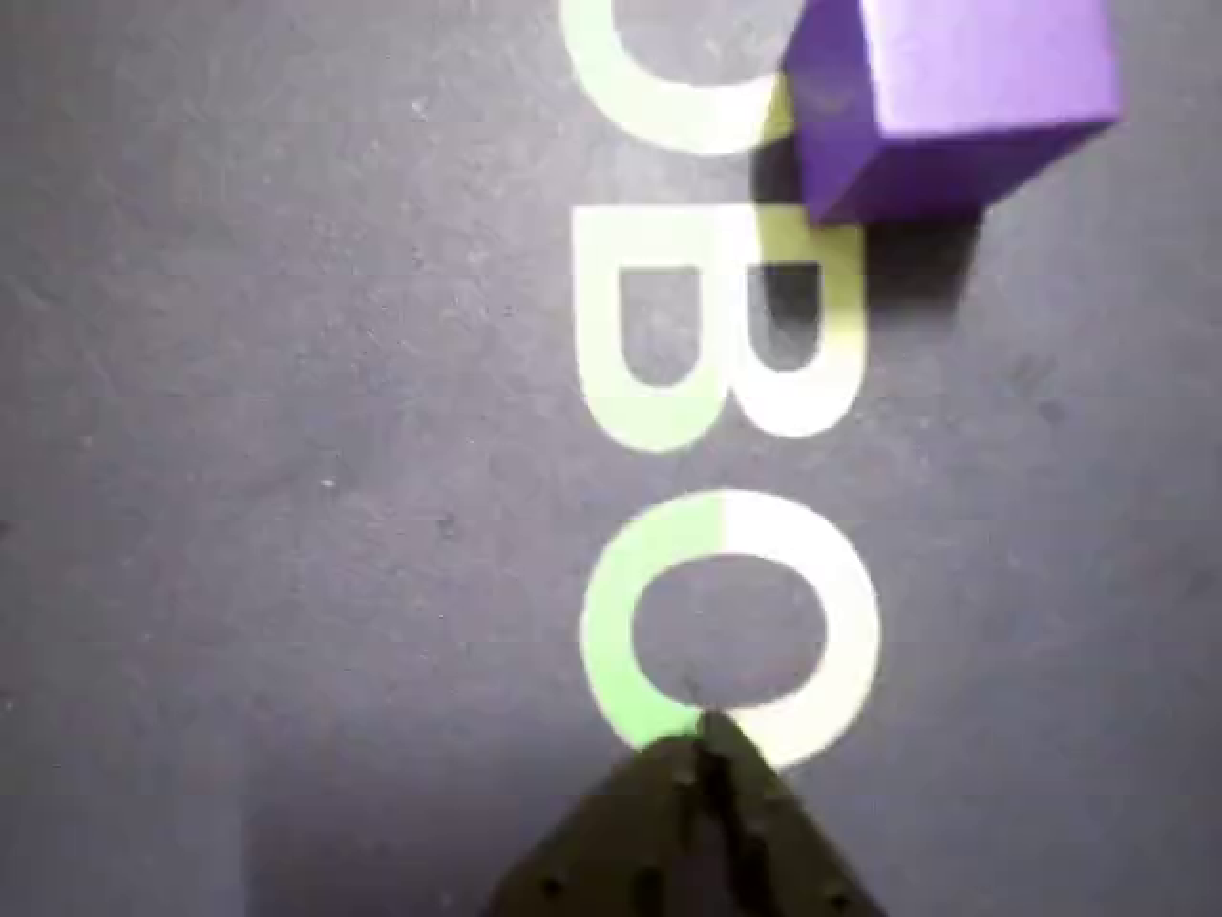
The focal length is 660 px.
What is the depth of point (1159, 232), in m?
0.080
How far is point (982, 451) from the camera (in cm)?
8.1
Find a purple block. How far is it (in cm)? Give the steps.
Pixel: (949, 98)
Edge pixels: (793, 112), (1119, 99)
Size in pixels = sqrt((1119 - 793)^2 + (112 - 99)^2) = 326 px
True size: about 3.1 cm
Depth = focal length * true size / size in pixels = 660 * 3.1 / 326 = 6.3 cm
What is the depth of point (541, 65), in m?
0.078
